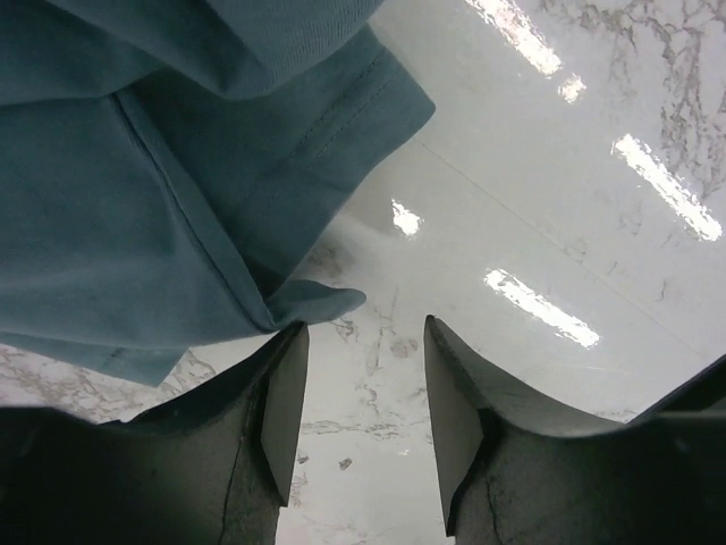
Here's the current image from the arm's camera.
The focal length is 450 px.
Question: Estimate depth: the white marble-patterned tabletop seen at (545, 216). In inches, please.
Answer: 7.1 in or so.

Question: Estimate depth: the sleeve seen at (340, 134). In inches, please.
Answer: 5.4 in or so.

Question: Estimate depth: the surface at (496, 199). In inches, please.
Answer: 6.7 in or so.

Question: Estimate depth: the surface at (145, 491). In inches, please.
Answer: 1.9 in or so.

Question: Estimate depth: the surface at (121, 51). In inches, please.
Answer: 4.1 in or so.

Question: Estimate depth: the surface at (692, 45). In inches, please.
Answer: 5.9 in or so.

